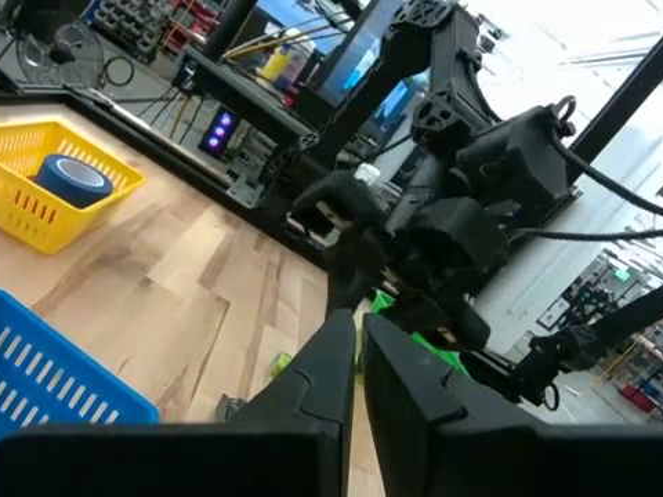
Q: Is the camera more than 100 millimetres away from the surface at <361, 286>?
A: yes
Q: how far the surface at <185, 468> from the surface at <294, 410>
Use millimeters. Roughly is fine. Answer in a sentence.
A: My estimate is 27 millimetres.
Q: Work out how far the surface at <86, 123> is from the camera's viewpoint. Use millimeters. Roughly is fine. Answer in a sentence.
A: The depth is 751 millimetres.
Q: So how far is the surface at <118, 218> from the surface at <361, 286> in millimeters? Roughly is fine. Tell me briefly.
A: roughly 378 millimetres
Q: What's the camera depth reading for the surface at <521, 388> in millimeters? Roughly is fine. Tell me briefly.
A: Approximately 899 millimetres.
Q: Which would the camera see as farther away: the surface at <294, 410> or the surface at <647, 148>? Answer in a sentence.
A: It would be the surface at <647, 148>.
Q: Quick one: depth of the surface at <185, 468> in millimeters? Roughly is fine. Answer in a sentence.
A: The camera is 36 millimetres from the surface at <185, 468>.
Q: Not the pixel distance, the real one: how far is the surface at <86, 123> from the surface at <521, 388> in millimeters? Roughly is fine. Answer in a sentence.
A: My estimate is 952 millimetres.
